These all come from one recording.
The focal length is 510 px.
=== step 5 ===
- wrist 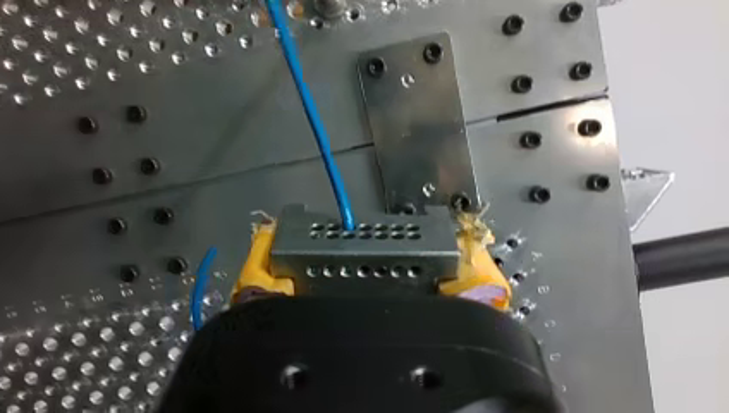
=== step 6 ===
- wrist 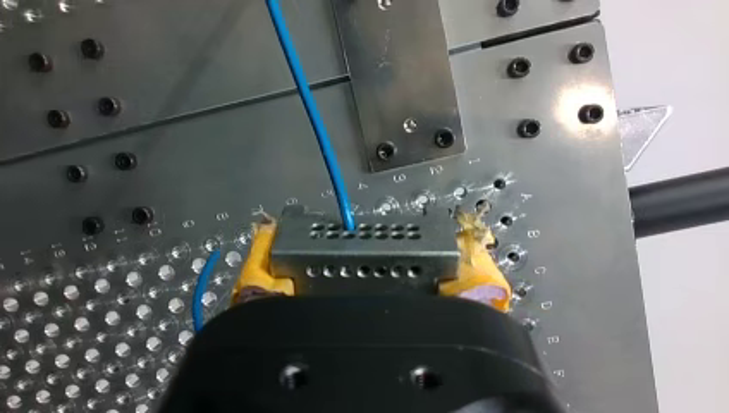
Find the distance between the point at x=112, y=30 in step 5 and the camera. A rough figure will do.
That's 292 mm.
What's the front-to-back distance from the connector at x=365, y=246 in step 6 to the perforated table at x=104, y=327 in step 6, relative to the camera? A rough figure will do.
It's 188 mm farther away.
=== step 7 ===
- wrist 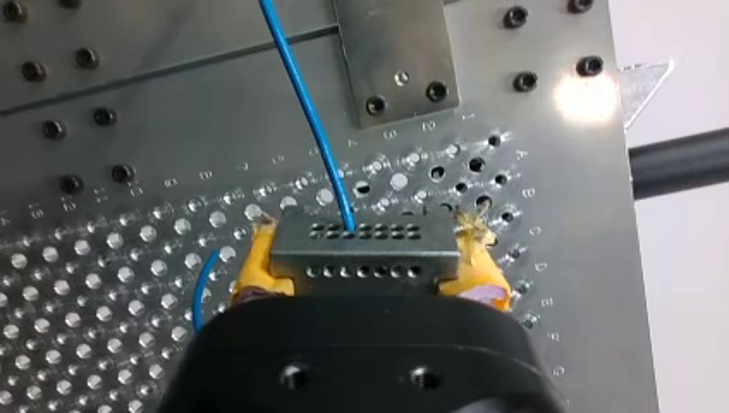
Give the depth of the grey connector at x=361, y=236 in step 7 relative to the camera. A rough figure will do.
Roughly 121 mm from the viewpoint.
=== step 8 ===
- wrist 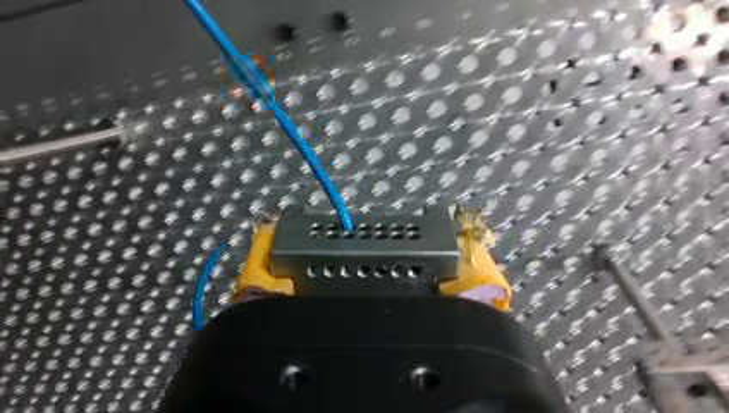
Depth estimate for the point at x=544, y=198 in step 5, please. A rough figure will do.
About 279 mm.
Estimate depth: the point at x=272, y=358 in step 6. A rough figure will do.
The camera is 75 mm from the point at x=272, y=358 in step 6.
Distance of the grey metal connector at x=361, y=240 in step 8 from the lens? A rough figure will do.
That's 120 mm.
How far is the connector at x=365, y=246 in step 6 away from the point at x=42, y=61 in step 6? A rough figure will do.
That's roughly 251 mm.
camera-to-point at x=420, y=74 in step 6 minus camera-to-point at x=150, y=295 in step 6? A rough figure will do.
Estimated -40 mm.
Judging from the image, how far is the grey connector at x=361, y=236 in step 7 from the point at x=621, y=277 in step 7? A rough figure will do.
I get 200 mm.
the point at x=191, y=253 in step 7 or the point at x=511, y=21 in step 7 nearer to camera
The point at x=511, y=21 in step 7, I think.
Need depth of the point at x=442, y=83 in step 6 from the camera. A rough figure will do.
Its depth is about 258 mm.
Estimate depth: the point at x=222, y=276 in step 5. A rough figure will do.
Maybe 308 mm.
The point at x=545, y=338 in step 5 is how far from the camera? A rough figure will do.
Estimated at 294 mm.
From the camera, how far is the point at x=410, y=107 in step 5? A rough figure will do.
278 mm or so.
